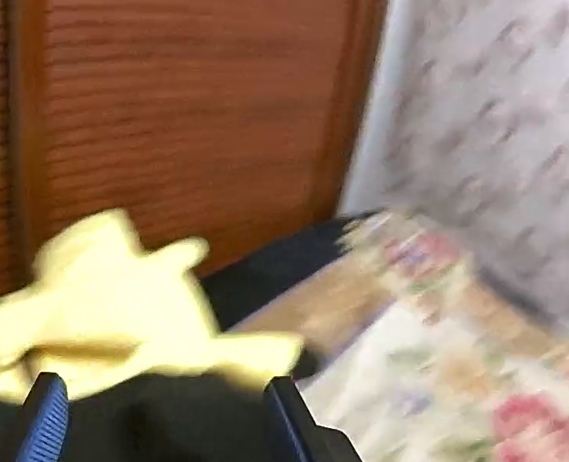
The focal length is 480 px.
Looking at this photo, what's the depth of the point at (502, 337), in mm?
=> 997 millimetres
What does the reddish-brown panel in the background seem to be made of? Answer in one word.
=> Wood
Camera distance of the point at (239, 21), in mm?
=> 736 millimetres
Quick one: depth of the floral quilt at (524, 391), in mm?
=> 862 millimetres
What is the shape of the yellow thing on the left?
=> It is an irregular, crumpled shape with a few points sticking out.
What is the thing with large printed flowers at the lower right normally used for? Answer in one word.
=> Bedding
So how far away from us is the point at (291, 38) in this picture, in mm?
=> 840 millimetres
